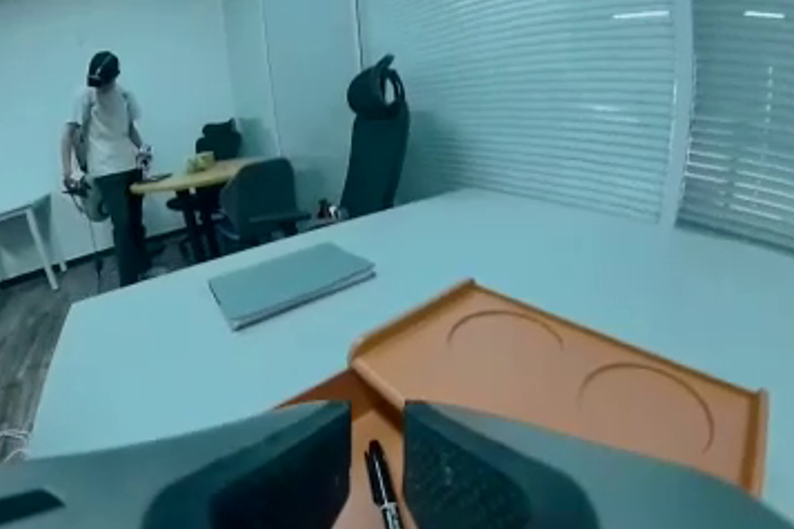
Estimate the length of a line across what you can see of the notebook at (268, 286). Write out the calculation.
Real size ≈ 21.2 cm
Edge pixels: (222, 305), (352, 254)
Apparent size = √((352 - 222)² + (305 - 254)²) = 140 px
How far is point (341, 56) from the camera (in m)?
1.39
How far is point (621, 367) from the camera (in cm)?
18.7
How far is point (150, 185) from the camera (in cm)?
183.8
